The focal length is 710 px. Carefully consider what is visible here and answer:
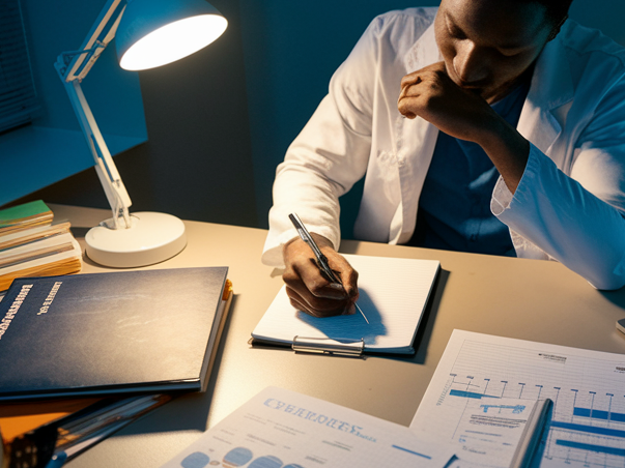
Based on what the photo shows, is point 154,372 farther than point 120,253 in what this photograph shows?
No

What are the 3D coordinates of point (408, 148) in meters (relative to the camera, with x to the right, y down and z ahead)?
(0.22, -0.20, 1.63)

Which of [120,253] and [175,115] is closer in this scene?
[120,253]

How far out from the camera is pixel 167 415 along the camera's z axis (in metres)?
0.98

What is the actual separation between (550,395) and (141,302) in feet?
2.12

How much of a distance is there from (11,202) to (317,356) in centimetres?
102

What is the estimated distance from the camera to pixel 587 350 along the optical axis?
3.33ft

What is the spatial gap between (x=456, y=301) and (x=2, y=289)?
2.54 ft

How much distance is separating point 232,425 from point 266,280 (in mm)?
406

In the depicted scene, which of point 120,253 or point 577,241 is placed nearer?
point 577,241

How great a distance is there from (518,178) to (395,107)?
1.78 feet

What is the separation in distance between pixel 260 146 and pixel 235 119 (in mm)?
153

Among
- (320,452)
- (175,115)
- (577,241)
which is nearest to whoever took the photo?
(320,452)

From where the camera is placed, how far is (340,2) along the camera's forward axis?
2.32 m

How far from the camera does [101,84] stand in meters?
2.15

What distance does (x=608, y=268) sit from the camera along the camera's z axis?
115 cm

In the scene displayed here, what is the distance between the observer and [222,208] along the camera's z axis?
2607 millimetres

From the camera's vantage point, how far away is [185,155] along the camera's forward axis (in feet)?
7.75

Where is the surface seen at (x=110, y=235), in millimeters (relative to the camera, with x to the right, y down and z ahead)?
(-375, 1, 1458)

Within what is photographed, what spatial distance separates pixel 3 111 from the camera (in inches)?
84.2

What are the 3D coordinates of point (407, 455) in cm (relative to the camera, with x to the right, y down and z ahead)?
(11, 26, 85)

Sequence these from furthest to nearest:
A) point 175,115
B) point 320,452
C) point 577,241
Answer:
1. point 175,115
2. point 577,241
3. point 320,452

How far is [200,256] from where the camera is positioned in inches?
56.0
